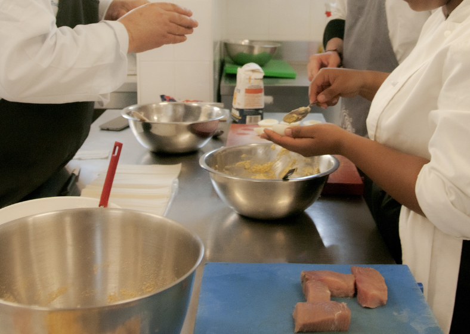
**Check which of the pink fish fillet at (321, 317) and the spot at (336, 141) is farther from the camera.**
the spot at (336, 141)

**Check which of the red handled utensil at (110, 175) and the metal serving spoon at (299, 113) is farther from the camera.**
the metal serving spoon

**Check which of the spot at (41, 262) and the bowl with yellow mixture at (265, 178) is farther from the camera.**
the bowl with yellow mixture at (265, 178)

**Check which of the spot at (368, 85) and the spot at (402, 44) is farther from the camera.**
the spot at (402, 44)

